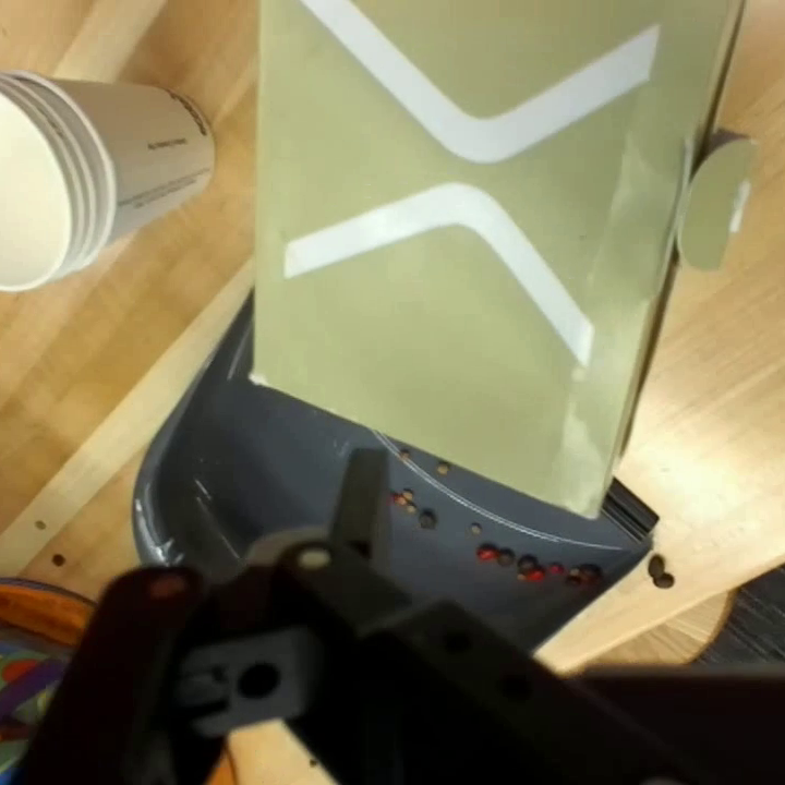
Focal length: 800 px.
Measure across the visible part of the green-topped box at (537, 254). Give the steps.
Real size ≈ 12.5 cm
Edge pixels: (256, 250), (719, 258)
Apparent size = sqrt((719 - 256)^2 + (258 - 250)^2) = 463 px
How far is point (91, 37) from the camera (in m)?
0.39
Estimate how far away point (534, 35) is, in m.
0.18
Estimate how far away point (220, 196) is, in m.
0.40
